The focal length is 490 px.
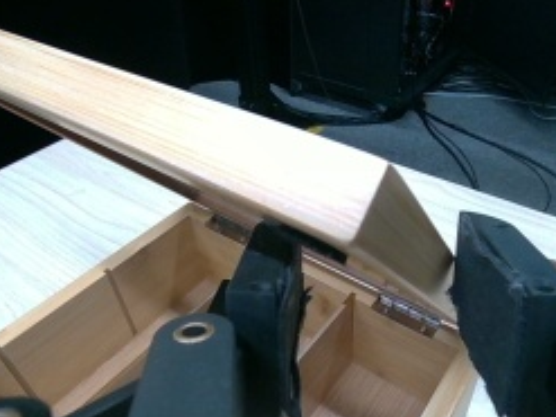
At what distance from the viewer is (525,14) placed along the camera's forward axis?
1.842 metres

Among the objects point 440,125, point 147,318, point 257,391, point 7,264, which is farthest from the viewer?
point 440,125

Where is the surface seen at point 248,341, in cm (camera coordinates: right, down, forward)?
(-0.4, 2.0, 7.3)

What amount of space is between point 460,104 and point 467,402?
6.426ft

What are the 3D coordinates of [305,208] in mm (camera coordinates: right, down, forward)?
(4, 0, 74)

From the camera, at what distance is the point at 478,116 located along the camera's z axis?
6.320ft

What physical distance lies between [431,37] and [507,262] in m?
2.096

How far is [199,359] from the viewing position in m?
0.064

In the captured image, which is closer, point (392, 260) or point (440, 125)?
point (392, 260)

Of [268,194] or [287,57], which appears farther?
[287,57]

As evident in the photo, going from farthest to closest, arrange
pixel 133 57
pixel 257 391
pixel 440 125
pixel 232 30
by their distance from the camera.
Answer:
pixel 440 125
pixel 232 30
pixel 133 57
pixel 257 391

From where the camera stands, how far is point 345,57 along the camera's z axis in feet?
6.074

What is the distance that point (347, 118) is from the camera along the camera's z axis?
75.73 inches

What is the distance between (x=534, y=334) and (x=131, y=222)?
0.449m

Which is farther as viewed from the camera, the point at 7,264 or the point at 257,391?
the point at 7,264

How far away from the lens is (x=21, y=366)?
0.968ft

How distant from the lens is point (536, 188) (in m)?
1.531

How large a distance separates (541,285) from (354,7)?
1.816 meters

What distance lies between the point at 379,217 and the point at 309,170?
0.044 feet

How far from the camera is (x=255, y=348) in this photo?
7.4 cm

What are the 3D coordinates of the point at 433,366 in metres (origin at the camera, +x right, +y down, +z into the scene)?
(0.090, 0.091, 0.271)

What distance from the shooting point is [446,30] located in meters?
2.054

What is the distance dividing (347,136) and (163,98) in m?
1.810
